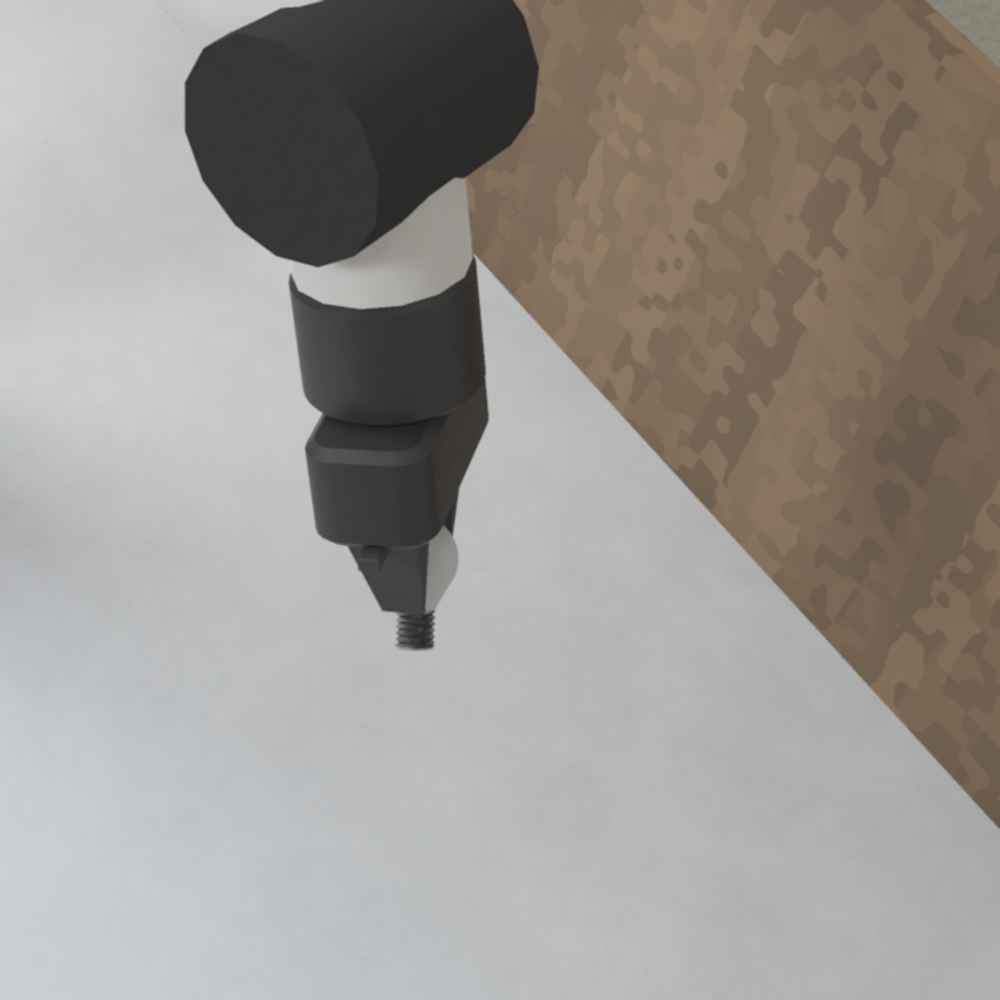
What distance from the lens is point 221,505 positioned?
4.423 feet

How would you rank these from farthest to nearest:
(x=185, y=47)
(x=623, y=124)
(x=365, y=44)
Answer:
1. (x=185, y=47)
2. (x=623, y=124)
3. (x=365, y=44)

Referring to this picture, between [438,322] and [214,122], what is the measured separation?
0.373ft

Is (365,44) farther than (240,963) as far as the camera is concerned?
No

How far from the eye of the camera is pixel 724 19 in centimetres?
129.7

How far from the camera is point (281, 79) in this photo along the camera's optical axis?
898 millimetres

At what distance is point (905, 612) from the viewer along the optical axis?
53.06 inches

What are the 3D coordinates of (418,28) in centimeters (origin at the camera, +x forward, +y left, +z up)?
(91.6, 2.9, 17.0)

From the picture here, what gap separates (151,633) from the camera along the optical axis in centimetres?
128.2

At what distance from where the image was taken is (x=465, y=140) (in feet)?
3.070

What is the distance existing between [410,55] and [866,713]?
589 millimetres

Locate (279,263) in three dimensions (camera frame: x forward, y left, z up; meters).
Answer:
(1.476, 0.128, 0.137)

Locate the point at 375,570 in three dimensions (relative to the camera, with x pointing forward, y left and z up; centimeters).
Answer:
(99.5, 4.9, -2.8)

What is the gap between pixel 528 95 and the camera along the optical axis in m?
0.961

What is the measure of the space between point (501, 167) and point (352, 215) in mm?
575

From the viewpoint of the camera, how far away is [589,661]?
4.423ft

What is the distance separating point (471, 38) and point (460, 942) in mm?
475

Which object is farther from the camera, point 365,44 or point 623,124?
point 623,124

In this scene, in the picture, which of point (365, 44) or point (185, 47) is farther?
point (185, 47)

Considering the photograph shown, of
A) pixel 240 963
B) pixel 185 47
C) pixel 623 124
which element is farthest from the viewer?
pixel 185 47

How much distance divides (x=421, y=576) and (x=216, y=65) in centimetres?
22.9

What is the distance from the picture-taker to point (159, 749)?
4.065 feet

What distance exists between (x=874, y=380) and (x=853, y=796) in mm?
220
